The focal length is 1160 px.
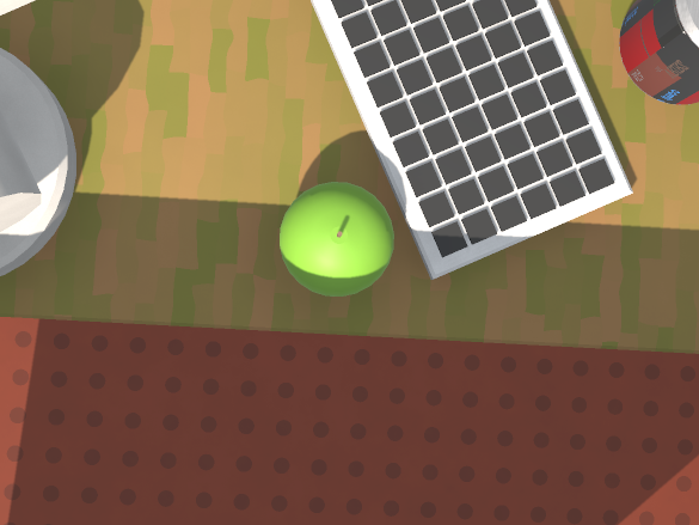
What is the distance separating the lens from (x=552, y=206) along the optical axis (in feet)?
2.21

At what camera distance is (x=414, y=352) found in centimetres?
148.5

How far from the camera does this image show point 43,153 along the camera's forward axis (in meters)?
0.64

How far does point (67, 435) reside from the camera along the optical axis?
145.6cm

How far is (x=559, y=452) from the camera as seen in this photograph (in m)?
1.49

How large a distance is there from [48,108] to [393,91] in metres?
0.20

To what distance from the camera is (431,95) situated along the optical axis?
2.205 ft

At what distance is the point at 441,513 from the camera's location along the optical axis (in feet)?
4.84

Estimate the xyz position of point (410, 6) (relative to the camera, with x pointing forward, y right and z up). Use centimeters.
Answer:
(67.4, 3.6, 14.9)

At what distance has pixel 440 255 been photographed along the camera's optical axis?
670 millimetres

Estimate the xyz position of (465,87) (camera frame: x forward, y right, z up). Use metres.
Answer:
(0.673, 0.068, 0.102)

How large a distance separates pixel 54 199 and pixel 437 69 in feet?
0.76

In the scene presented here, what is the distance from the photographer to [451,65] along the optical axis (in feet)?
2.21

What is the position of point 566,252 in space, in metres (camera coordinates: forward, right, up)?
(0.688, 0.130, 0.006)

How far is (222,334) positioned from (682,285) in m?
0.86

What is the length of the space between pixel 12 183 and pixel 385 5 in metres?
0.25
